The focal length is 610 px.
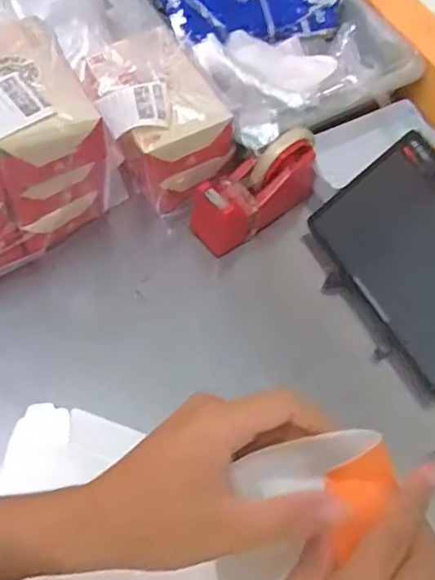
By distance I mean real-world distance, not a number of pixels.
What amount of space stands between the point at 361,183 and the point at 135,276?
288 mm

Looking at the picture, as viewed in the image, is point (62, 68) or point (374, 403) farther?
point (374, 403)

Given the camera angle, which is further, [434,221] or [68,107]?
[434,221]

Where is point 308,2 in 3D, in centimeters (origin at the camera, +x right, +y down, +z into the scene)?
(12.0, -37.9, 79.3)

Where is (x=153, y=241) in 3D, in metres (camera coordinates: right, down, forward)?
(-0.079, -0.061, 0.746)

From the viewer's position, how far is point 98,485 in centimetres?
33.6

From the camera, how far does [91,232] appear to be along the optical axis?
0.73 metres

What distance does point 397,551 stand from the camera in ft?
1.02

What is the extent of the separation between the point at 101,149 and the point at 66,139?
1.65 inches

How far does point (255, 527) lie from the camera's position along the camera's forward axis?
29.9 cm

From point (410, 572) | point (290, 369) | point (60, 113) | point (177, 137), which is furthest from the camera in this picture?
point (290, 369)

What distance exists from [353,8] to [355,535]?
2.357 feet

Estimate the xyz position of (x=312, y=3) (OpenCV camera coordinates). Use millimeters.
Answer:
(125, -379, 795)

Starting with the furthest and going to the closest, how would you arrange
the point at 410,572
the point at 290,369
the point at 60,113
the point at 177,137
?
1. the point at 290,369
2. the point at 177,137
3. the point at 60,113
4. the point at 410,572

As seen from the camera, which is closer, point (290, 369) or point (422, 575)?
point (422, 575)

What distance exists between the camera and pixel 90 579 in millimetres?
542

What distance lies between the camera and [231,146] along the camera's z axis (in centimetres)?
71.0

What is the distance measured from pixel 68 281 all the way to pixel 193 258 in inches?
6.10

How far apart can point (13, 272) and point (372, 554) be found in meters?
0.53

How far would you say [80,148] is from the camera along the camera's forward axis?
0.59m

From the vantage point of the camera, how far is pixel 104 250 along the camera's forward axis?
2.420 ft

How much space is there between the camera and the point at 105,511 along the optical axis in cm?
32.4

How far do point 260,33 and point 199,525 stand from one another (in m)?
0.65
